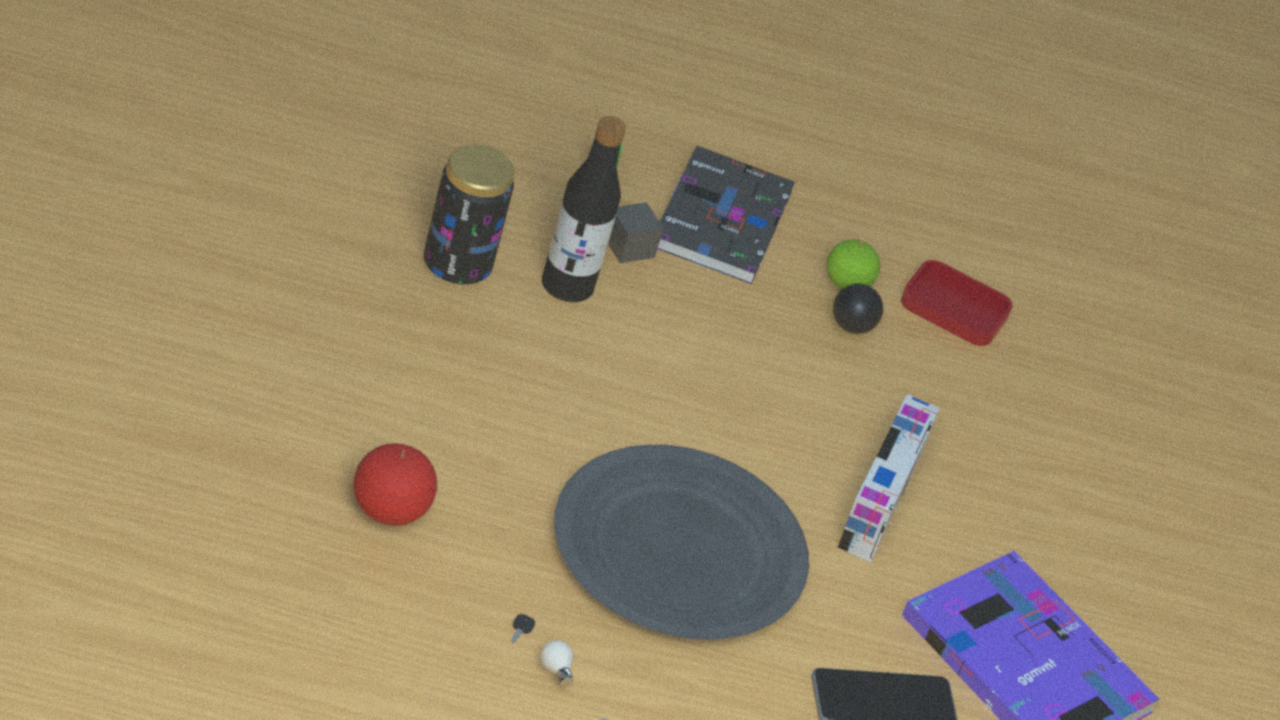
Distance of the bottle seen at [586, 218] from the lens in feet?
12 ft.

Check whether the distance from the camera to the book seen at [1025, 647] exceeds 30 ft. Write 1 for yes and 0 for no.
0

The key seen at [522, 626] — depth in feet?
11 ft.

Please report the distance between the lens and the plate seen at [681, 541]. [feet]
11 ft.

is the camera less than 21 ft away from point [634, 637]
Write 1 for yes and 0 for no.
1

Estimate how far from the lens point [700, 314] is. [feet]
12 ft.

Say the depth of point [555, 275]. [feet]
12 ft.

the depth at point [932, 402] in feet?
12 ft.

